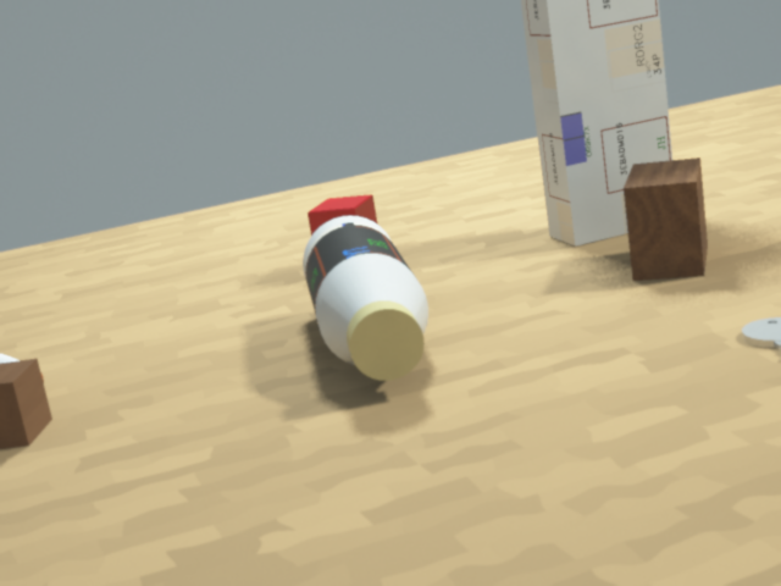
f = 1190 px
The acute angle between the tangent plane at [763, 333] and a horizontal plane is 1°.
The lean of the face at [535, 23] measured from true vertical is 0°.
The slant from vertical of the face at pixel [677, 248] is 0°.
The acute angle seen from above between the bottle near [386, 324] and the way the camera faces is 5°.
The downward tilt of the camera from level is 16°.
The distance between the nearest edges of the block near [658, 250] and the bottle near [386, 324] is 10.9 cm.
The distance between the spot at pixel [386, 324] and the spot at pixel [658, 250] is 17.2 cm.
